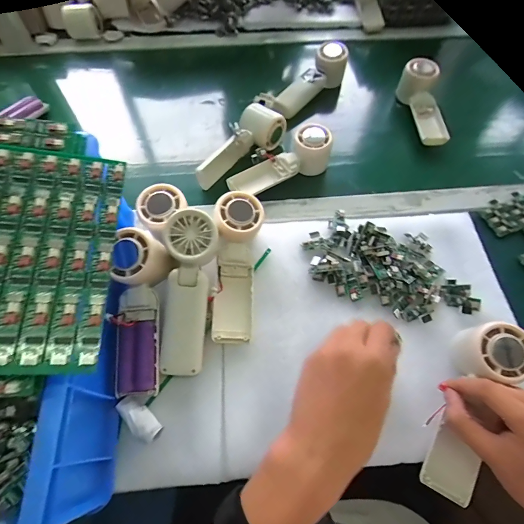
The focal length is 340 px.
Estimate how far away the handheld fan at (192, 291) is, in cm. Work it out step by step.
Opposite edges: (192, 207), (188, 375)
Actual span ≈ 17.7 cm
Span in pixels = sqrt((192 - 188)^2 + (375 - 207)^2) = 168 px
Distance = focal length * actual span / span in pixels = 340 * 17.7 / 168 = 35.8 cm
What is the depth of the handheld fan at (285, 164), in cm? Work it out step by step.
Opposite edges: (230, 190), (322, 125)
Actual span ≈ 17.0 cm
Span in pixels = sqrt((322 - 230)^2 + (190 - 125)^2) = 113 px
Distance = focal length * actual span / span in pixels = 340 * 17.0 / 113 = 51.2 cm
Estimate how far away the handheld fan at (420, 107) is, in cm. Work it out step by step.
Opposite edges: (414, 57), (427, 146)
Actual span ≈ 15.2 cm
Span in pixels = sqrt((427 - 414)^2 + (146 - 57)^2) = 90 px
Distance = focal length * actual span / span in pixels = 340 * 15.2 / 90 = 57.4 cm
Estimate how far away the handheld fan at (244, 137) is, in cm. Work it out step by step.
Opposite edges: (277, 112), (203, 190)
Actual span ≈ 16.4 cm
Span in pixels = sqrt((277 - 203)^2 + (190 - 112)^2) = 108 px
Distance = focal length * actual span / span in pixels = 340 * 16.4 / 108 = 51.6 cm
